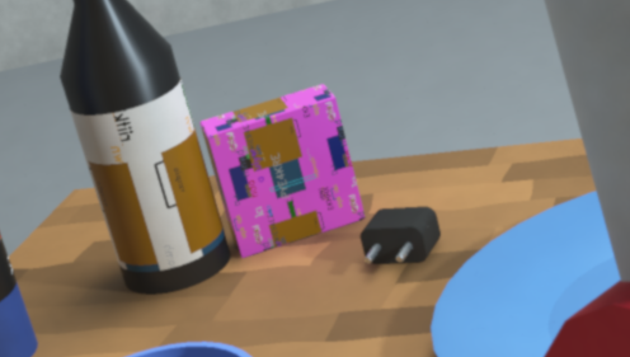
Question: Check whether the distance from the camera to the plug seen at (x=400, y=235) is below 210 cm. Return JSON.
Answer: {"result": true}

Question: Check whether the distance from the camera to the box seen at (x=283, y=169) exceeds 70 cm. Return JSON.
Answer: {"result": true}

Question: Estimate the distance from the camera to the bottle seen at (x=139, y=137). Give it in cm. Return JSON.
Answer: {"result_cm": 92.1}

